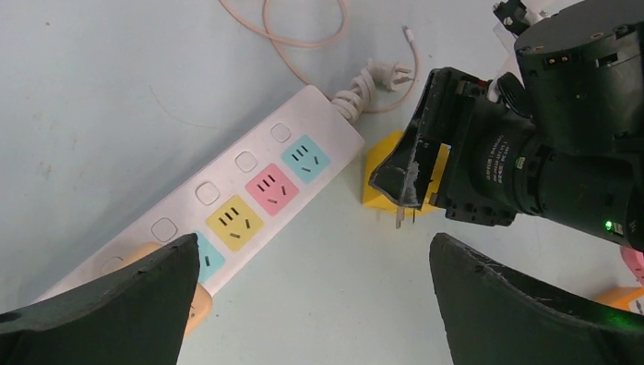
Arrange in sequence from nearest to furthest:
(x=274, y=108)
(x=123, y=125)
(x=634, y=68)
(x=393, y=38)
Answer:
(x=634, y=68), (x=123, y=125), (x=274, y=108), (x=393, y=38)

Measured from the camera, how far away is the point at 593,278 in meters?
0.478

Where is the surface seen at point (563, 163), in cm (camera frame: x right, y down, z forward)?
(12.8, -1.0, 21.1)

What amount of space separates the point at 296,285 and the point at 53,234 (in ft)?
0.623

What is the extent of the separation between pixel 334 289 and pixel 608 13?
0.271 m

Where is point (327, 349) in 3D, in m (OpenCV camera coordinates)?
(0.004, 0.143, 0.334)

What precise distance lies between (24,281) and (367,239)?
27.4 cm

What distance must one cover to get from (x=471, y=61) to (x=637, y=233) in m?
0.370

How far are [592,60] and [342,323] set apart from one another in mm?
270

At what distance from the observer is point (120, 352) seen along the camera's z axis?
88mm

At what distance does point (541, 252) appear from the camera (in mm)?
457

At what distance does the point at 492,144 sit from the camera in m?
0.256

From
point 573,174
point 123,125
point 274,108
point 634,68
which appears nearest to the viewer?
point 634,68

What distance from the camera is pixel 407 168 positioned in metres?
0.284

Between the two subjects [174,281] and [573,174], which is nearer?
[174,281]

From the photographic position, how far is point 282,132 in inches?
13.55

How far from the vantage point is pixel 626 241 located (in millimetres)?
184

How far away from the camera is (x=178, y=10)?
374mm

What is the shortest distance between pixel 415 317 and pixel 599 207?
0.725 feet

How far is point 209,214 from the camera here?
0.987ft

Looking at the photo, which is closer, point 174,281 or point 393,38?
point 174,281

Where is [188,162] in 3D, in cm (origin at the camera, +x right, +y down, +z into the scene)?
(-11.3, -1.7, 33.6)

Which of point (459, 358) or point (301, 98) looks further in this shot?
point (301, 98)
